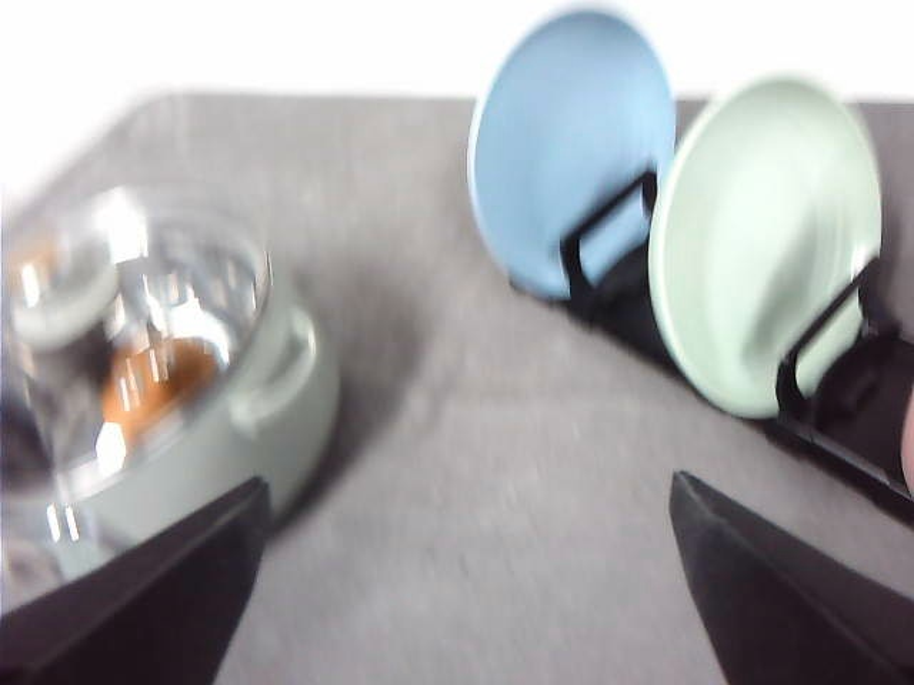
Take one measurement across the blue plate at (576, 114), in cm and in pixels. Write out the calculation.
Physical size ≈ 18.7 cm
Edge pixels: (486, 240), (646, 41)
Size in pixels = √((646 − 486)² + (240 − 41)²) = 255 px
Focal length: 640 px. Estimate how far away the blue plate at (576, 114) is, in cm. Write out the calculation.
Depth = focal length × physical size / size in pixels = 640 × 18.7 / 255 = 46.9 cm
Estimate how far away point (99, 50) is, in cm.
92.0
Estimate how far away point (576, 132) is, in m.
0.49
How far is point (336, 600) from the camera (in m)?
0.42
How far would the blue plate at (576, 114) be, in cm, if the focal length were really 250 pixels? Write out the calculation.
Depth = focal length × physical size / size in pixels = 250 × 18.7 / 255 = 18.3 cm
